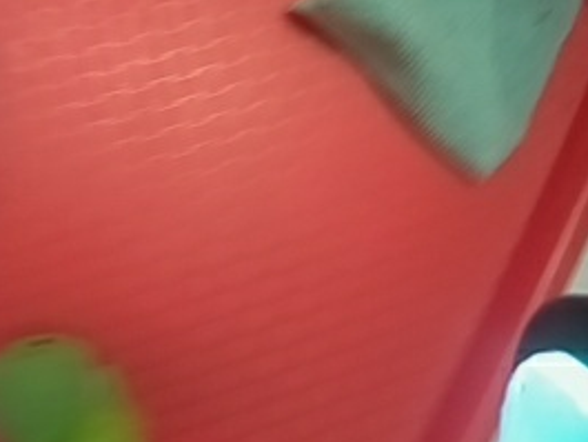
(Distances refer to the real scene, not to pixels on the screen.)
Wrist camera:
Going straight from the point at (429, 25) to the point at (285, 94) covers five centimetres.
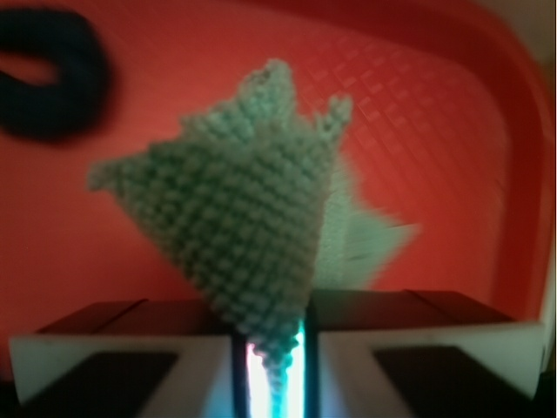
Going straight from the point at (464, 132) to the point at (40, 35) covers seventeen centimetres.
